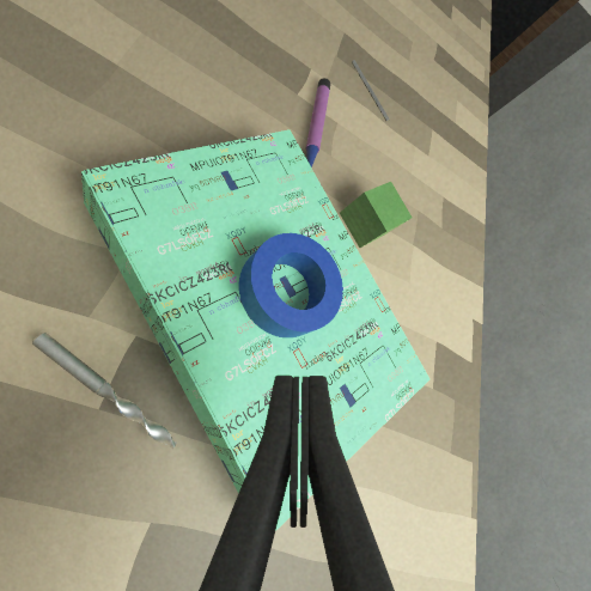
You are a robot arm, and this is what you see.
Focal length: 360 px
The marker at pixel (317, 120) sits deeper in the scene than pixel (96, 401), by 11.0 centimetres.
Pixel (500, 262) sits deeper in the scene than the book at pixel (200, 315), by 54.7 centimetres.
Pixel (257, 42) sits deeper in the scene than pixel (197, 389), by 12.5 centimetres.
